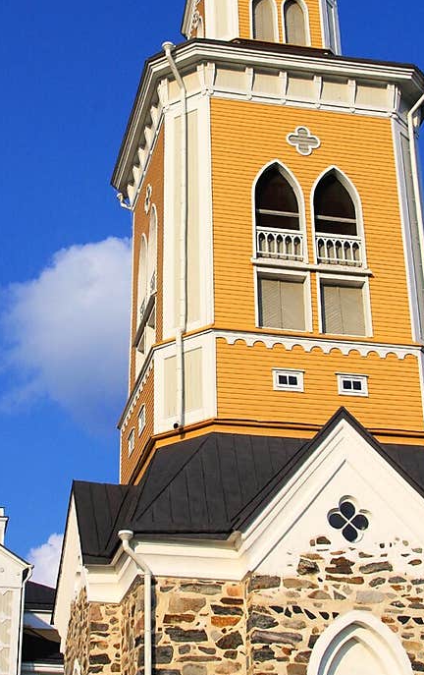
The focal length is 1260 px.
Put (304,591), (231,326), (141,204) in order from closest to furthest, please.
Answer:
(304,591) < (231,326) < (141,204)

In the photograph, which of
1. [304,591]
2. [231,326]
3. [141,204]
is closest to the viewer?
[304,591]

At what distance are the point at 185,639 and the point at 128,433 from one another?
7323mm

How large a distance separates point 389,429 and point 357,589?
4.05 m

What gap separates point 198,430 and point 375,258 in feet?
15.2

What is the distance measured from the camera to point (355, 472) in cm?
1781

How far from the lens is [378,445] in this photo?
58.7 feet

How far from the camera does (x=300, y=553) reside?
17.1 metres

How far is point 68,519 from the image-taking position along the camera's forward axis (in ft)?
73.4

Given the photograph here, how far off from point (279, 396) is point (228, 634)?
15.4ft

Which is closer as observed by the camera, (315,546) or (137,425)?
(315,546)

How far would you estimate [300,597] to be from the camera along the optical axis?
16.9 meters

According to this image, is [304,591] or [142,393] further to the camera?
[142,393]

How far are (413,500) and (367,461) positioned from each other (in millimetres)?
826

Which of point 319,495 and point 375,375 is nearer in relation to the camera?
point 319,495

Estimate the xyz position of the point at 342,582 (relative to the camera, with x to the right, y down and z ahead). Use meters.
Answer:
(1.74, 3.28, 17.11)

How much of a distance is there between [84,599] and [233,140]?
847 centimetres

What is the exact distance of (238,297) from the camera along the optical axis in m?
21.0

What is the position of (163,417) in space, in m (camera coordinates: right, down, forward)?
(-0.80, 1.30, 20.65)

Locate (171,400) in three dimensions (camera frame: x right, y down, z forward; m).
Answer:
(-0.67, 1.03, 20.63)

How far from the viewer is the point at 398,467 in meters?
17.9

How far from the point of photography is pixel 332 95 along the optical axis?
23429 millimetres

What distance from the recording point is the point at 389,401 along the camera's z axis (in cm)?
2087
